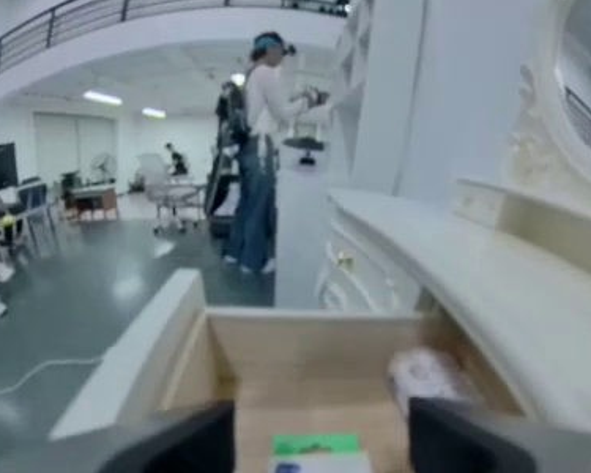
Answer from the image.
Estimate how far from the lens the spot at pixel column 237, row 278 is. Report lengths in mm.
The spot at pixel column 237, row 278 sits about 1650 mm away.
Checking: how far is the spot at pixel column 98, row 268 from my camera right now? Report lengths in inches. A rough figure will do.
70 in.
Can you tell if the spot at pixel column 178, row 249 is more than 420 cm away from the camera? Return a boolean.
false
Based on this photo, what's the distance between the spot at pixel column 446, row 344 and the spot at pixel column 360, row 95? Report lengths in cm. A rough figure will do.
Looks like 135 cm.
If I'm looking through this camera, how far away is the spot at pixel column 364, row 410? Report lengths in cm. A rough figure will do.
Around 17 cm.
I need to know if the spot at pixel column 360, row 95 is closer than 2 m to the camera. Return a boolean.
true
